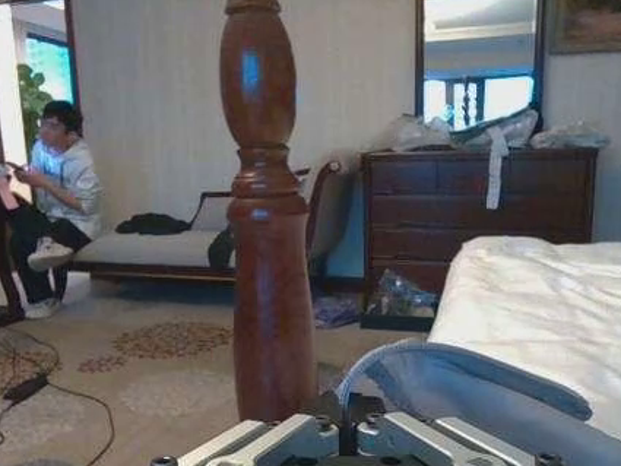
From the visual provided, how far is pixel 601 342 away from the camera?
737 mm

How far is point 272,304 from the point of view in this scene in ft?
2.040

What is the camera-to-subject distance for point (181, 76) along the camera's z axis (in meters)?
3.928

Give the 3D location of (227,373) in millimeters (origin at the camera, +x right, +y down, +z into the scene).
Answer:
(-345, 582, 2349)

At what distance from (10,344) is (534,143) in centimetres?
280.7

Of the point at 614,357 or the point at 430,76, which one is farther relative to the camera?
the point at 430,76

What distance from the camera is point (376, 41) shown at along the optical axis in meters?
3.537

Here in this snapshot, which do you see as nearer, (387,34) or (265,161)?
(265,161)

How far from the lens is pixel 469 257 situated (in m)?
1.412

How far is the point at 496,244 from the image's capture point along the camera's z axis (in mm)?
1511

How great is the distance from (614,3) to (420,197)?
4.809 ft

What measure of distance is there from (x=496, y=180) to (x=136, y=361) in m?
1.933

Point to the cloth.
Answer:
(479, 371)

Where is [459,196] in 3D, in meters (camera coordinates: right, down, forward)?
(0.780, -0.188, 3.043)

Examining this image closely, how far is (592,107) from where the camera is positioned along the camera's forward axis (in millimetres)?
3249

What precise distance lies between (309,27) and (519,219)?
1750 millimetres

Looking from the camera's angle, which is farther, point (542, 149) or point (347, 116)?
point (347, 116)

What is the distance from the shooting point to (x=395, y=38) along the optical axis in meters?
3.504
